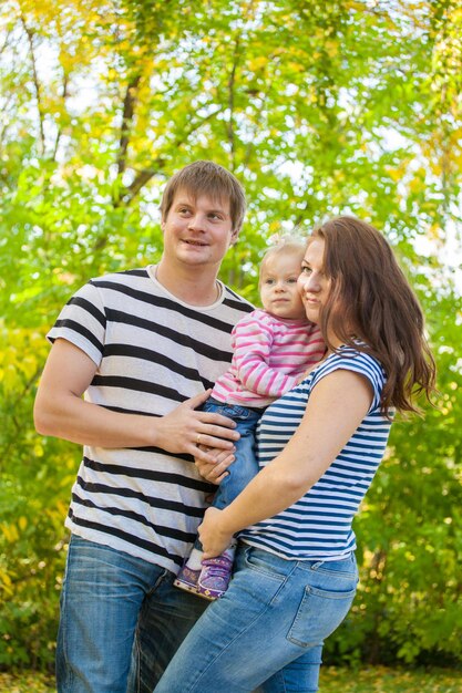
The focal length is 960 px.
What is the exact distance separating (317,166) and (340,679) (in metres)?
2.80

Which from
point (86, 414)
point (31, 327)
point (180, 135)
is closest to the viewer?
point (86, 414)

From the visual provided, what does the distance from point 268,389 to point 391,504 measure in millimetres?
3169

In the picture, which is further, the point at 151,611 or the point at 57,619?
the point at 57,619

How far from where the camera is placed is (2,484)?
475 centimetres

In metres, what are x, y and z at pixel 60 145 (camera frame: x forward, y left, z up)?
(7.65, 1.36, 1.61)

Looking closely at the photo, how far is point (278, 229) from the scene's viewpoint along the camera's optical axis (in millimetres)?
4918

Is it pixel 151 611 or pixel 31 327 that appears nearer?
pixel 151 611

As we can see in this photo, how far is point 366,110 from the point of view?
18.2ft

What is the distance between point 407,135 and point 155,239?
196 centimetres

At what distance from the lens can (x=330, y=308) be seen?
206 cm

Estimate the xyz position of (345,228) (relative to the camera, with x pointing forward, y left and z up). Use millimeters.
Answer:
(2119, -252, 261)

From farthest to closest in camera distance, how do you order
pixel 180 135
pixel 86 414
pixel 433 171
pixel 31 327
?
pixel 433 171, pixel 180 135, pixel 31 327, pixel 86 414

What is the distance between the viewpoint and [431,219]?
201 inches

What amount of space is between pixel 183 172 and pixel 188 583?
3.52 feet

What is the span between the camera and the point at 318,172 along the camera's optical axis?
5074 mm

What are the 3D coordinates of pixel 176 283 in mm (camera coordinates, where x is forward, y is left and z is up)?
(2541, 144, 166)

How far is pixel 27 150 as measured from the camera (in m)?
5.68

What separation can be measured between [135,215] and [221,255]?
2161 mm

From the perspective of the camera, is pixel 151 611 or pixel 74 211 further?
pixel 74 211

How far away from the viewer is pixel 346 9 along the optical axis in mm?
5902

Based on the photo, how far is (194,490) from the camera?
2365 millimetres

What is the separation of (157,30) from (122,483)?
14.5 feet
